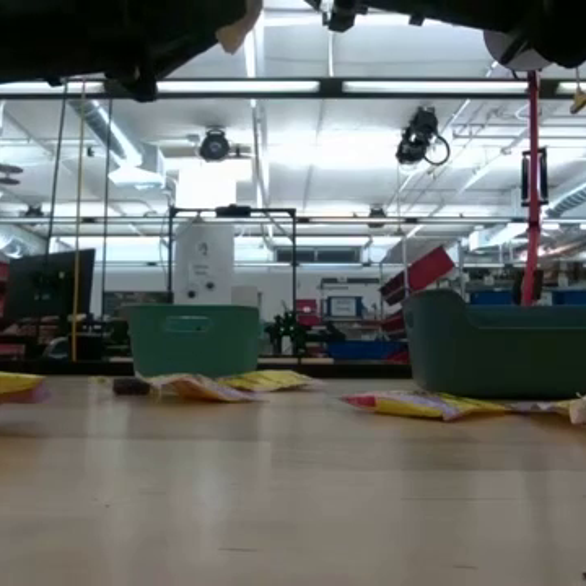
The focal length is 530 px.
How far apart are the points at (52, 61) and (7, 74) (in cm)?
3.3
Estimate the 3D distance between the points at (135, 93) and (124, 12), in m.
0.149
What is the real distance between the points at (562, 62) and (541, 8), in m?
0.061
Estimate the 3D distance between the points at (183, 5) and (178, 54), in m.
0.041
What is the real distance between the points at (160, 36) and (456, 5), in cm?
19.7
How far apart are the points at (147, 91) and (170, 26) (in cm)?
9.1
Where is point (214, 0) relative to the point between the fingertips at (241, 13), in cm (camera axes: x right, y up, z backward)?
-1.8, -0.2, 2.0
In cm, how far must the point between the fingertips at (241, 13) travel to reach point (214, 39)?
2.7
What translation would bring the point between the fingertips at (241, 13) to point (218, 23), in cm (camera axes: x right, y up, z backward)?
-1.5, -1.6, 1.8
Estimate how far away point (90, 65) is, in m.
0.363
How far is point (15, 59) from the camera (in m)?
0.348
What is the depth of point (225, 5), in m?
0.361
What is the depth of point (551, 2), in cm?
36.0
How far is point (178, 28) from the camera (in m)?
0.349
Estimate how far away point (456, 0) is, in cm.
35.0
